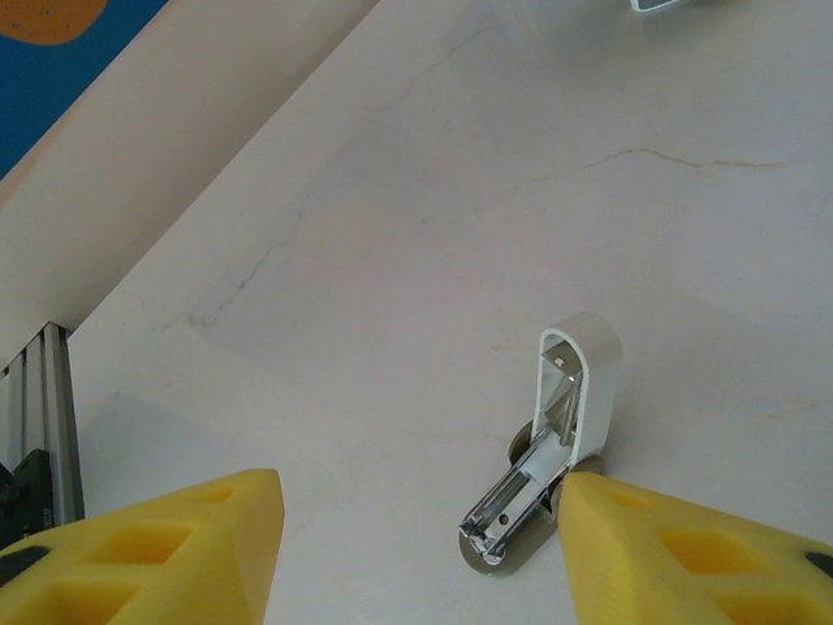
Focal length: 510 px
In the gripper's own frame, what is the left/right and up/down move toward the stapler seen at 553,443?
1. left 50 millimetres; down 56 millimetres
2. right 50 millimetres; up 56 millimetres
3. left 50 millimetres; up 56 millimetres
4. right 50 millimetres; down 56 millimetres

4

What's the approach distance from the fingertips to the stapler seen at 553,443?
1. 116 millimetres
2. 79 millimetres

2

